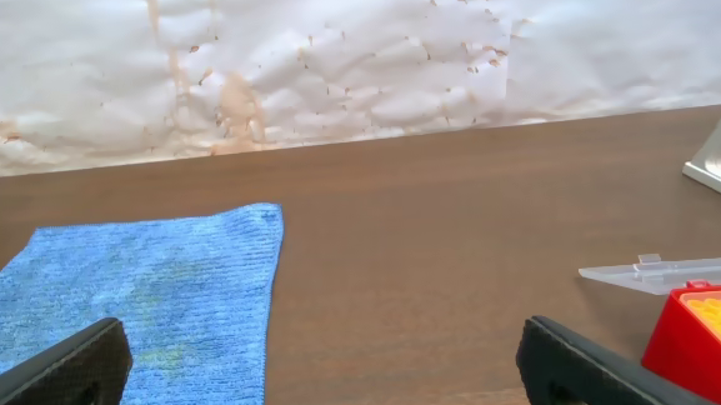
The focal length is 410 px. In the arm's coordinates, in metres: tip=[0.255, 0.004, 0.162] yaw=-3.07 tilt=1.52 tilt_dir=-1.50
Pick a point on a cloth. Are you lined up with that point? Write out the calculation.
Cloth: pixel (174, 274)
Going straight down, the gripper lands: below the image
Error right in the image ≈ -0.161 m
Error up in the image ≈ 0.219 m
Image right, in the arm's axes = (cos(yaw), sin(yaw)) = (cos(-3.07), sin(-3.07)) = (-0.997, -0.072)
Image up, in the arm's axes = (-sin(yaw), cos(yaw)) = (0.072, -0.997)
Move = error right × image right + error up × image up = -0.161 × (-0.997, -0.072) + 0.219 × (0.072, -0.997) = (0.176, -0.207) m
New position = tip + move = (0.255, 0.004) + (0.176, -0.207) = (0.431, -0.203) m
Distance to move = √(0.176² + (-0.207)²) = 0.272 m
Lined up (within 0.02 m)? 0.272 ≥ 0.02, so no
